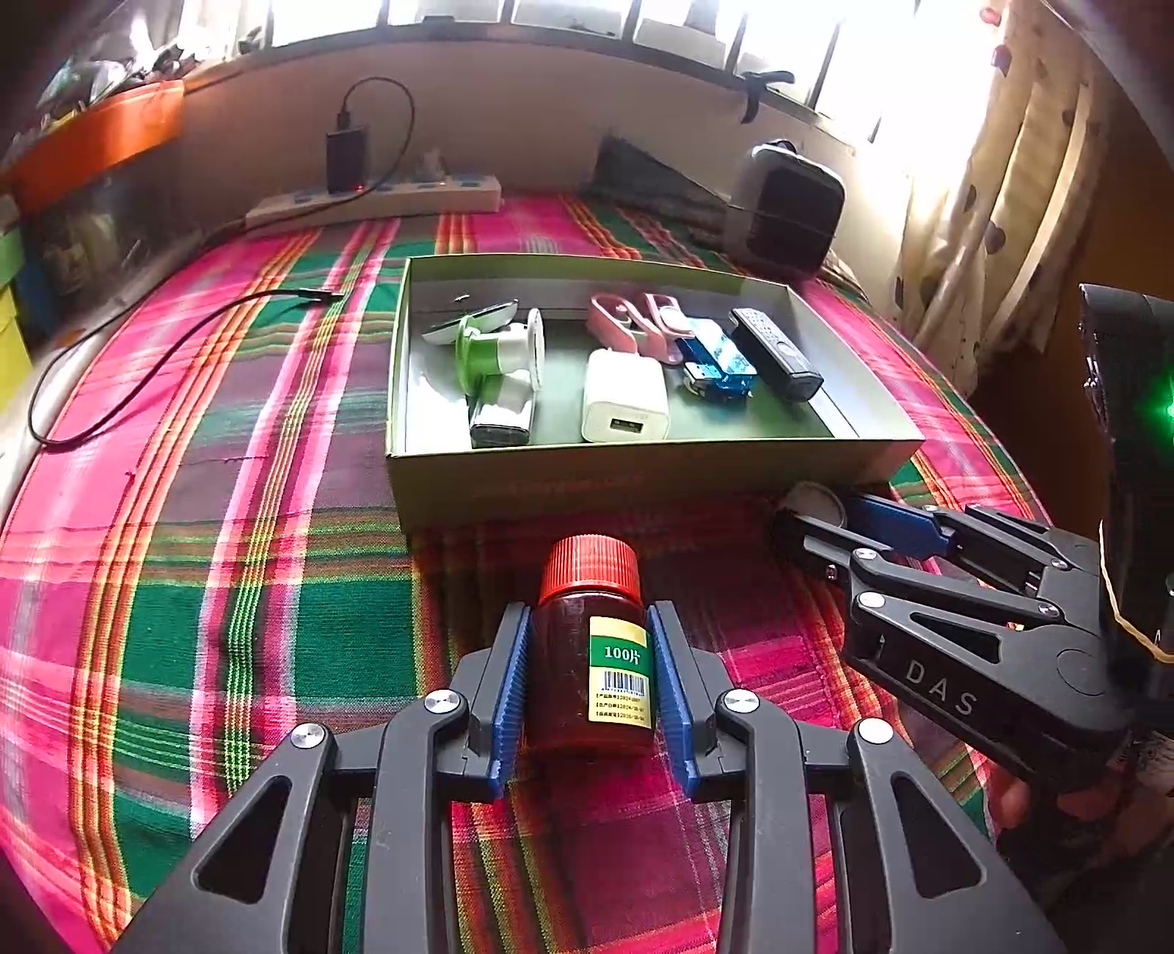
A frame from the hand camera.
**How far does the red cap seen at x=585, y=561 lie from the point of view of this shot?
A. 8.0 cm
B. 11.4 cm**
B

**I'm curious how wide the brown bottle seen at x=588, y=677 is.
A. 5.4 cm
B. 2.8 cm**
B

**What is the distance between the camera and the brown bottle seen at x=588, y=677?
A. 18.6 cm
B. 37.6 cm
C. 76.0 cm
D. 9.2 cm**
D

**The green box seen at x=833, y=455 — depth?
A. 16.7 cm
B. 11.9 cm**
A

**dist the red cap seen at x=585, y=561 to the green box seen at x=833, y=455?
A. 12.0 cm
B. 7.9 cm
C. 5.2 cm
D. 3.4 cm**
A

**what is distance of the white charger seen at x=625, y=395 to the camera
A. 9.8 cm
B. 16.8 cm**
B

